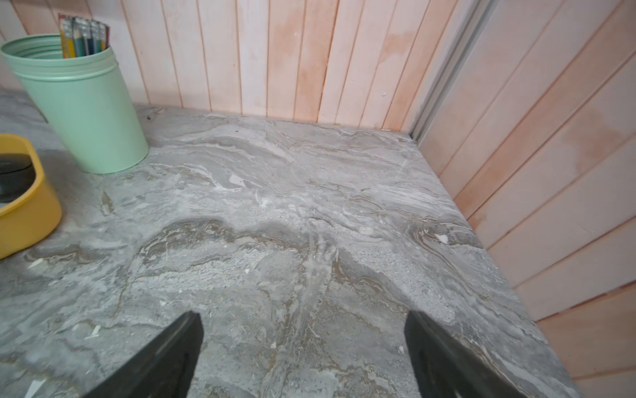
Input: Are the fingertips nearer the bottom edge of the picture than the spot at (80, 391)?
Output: No.
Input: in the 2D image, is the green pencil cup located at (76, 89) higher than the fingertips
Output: Yes.
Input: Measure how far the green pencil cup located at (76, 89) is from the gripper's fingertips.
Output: 392 mm.
